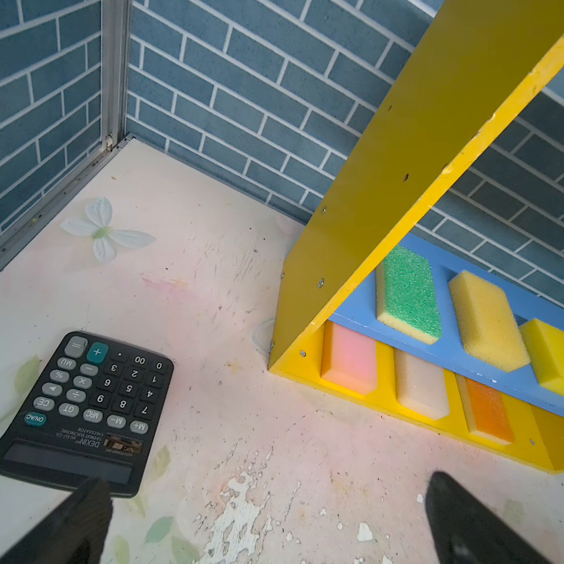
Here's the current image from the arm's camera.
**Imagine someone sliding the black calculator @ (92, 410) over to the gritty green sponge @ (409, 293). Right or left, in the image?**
Right.

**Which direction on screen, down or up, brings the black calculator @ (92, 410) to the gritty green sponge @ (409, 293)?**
Up.

